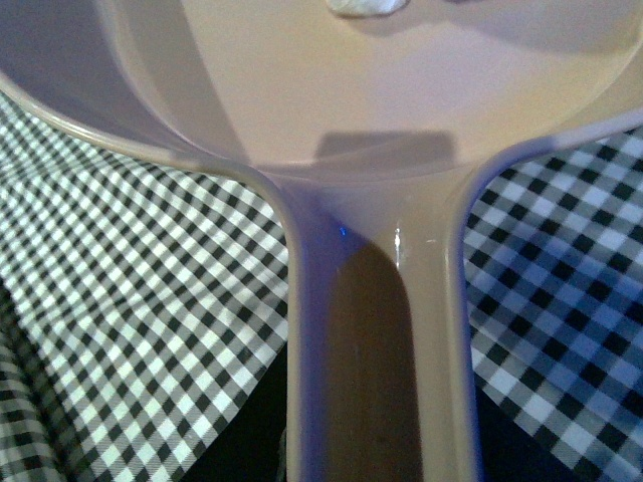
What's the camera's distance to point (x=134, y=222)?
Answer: 37.8 cm
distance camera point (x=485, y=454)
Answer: 6.7 cm
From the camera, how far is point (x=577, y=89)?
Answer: 13.7 cm
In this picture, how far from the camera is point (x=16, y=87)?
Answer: 10.2 cm
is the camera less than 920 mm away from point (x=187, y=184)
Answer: yes
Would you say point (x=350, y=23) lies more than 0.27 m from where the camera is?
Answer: no
